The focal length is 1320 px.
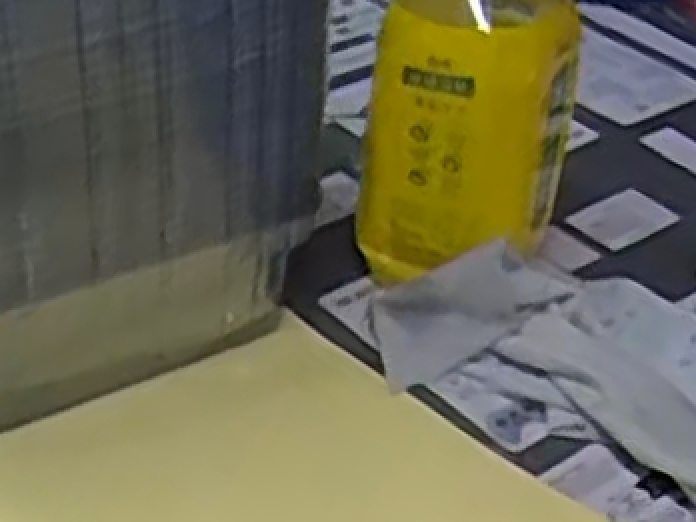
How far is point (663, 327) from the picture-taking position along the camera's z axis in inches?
23.72

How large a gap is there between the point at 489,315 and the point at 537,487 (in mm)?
89

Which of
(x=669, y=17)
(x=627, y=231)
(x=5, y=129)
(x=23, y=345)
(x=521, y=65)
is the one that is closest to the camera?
(x=5, y=129)

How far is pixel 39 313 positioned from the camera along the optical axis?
1.662ft

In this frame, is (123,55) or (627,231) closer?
(123,55)

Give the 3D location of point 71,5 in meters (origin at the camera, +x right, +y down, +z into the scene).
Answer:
(-0.094, -0.087, 0.443)

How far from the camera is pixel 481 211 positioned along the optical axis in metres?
0.585

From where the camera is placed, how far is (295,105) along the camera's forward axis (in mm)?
531

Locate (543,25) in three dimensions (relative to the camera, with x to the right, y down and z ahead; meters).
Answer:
(0.085, -0.103, 0.570)

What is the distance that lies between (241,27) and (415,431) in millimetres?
184

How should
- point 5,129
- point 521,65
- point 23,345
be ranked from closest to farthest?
point 5,129
point 23,345
point 521,65

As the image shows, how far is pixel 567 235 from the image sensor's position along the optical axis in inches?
26.68

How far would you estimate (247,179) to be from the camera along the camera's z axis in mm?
537

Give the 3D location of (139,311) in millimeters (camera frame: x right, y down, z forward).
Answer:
(-84, 20, 533)

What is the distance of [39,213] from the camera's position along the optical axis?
18.91 inches

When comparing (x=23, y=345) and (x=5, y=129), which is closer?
(x=5, y=129)

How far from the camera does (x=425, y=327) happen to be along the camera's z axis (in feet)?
1.940

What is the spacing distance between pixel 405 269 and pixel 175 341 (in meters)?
0.119

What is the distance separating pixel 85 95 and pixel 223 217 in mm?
96

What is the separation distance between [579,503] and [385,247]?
0.154 m

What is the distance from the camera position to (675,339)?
600mm

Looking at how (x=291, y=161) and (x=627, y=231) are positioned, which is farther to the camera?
(x=627, y=231)

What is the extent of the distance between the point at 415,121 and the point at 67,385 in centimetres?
18.2
